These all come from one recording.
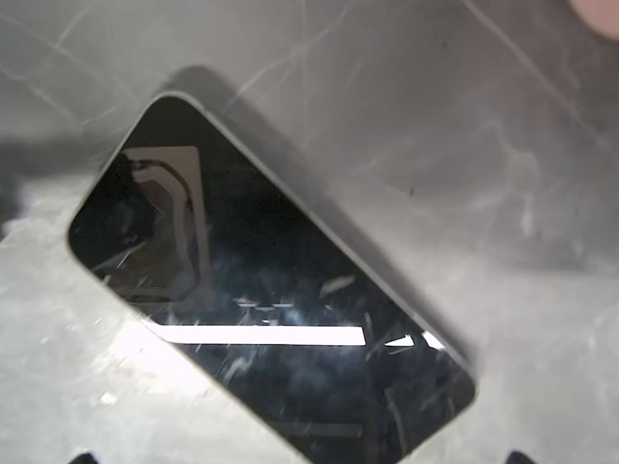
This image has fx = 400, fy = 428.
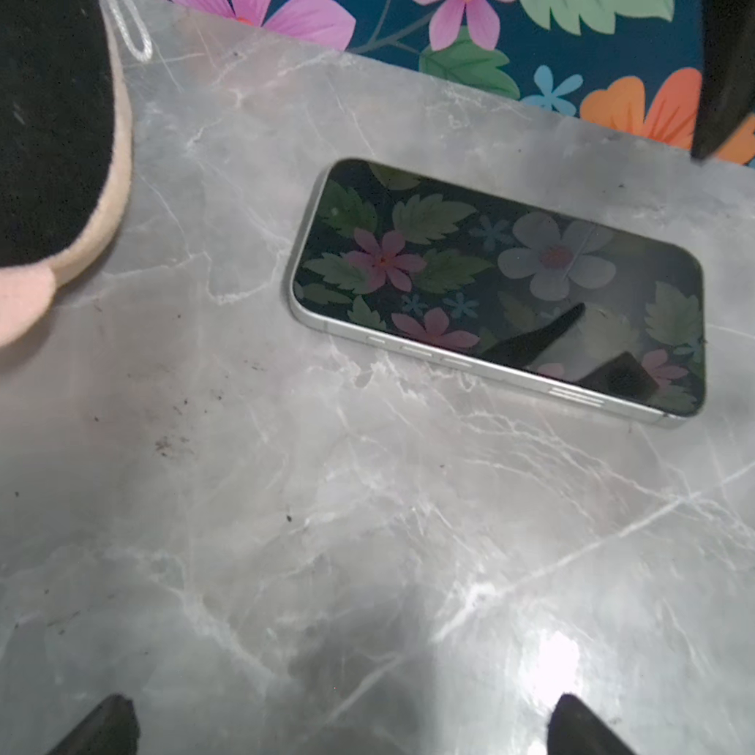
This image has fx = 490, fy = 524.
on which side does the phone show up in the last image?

right

